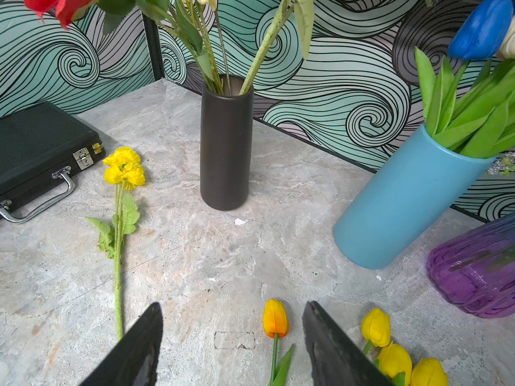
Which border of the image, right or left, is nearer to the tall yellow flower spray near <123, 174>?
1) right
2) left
2
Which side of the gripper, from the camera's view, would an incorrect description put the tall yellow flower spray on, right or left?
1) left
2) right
2
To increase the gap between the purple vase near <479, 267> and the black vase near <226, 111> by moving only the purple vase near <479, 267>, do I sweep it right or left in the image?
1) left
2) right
2
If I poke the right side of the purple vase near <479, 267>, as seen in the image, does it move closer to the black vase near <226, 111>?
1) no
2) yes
2
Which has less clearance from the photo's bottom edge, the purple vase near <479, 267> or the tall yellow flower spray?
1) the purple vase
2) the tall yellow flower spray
1
